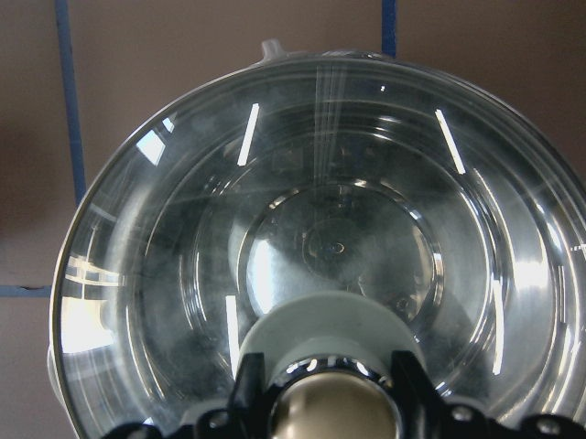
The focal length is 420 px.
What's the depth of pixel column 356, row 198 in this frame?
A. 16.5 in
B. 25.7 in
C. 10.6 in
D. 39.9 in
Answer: C. 10.6 in
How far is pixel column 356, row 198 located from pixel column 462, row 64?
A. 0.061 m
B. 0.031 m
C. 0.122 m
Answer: C. 0.122 m
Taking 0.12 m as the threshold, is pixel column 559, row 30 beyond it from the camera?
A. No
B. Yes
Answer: B. Yes
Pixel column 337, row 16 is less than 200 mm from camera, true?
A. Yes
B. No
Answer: B. No
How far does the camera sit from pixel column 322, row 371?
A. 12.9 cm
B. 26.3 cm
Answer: A. 12.9 cm
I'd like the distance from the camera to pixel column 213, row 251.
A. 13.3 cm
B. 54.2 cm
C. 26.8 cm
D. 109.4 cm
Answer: C. 26.8 cm
